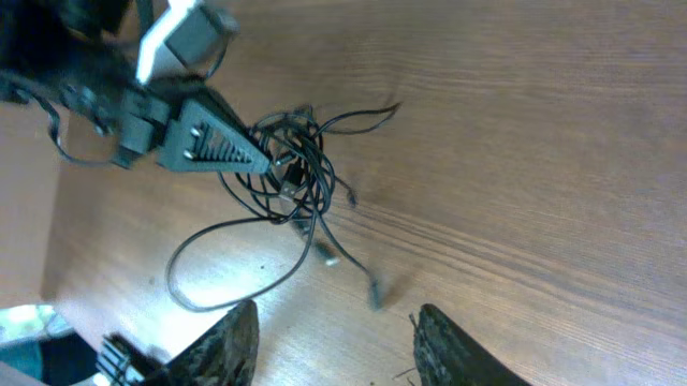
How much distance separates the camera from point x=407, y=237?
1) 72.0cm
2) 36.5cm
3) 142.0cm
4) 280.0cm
2
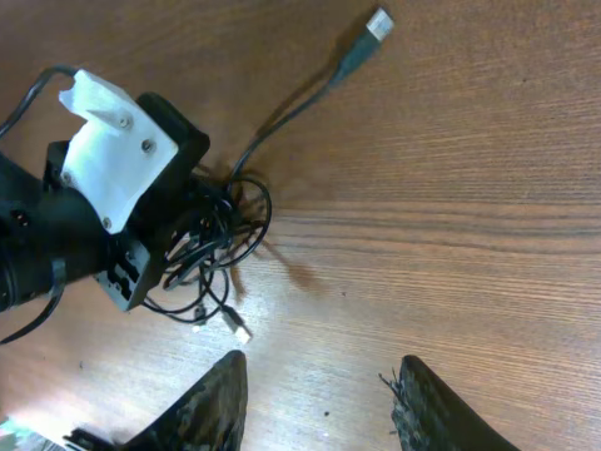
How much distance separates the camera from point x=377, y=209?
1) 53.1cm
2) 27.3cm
2
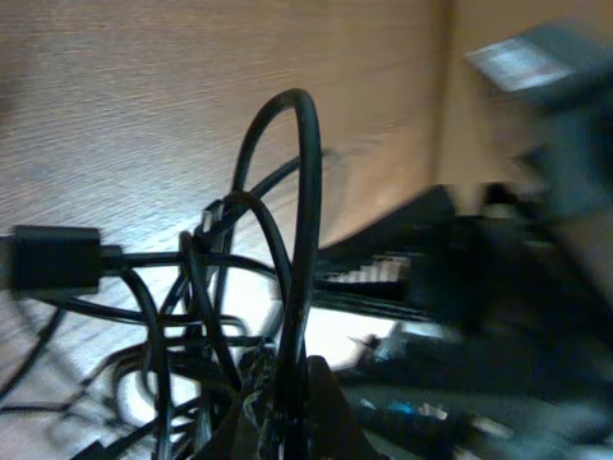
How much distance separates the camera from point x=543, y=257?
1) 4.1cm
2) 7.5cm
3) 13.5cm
3
